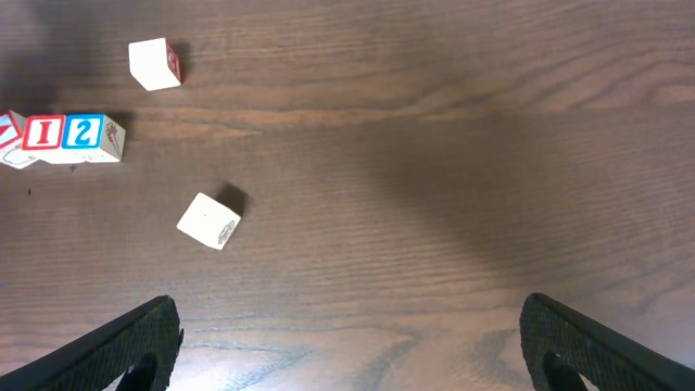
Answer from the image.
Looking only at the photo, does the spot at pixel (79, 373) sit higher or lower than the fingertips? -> In the photo, the spot at pixel (79, 373) appears lower than the fingertips.
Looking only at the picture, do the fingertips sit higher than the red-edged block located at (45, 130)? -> No.
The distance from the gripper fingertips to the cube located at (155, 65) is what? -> Close to 29 centimeters.
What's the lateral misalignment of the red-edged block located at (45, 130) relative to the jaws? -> About 23 centimeters left.
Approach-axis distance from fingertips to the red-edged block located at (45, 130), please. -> 19 centimeters or so.
